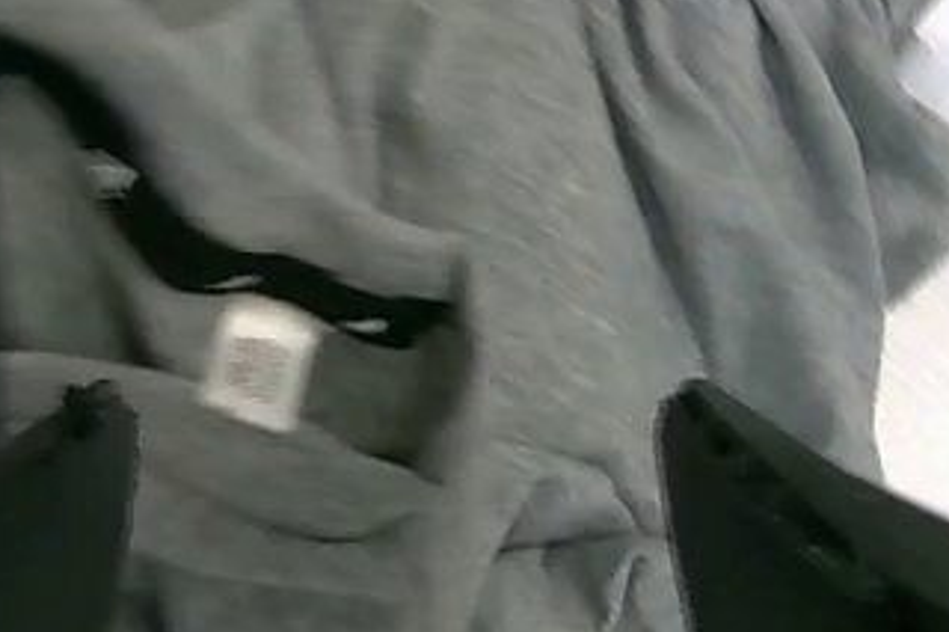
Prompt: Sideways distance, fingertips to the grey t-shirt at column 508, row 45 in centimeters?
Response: right: 2.6 centimetres

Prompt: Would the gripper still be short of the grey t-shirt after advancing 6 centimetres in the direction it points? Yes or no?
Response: yes

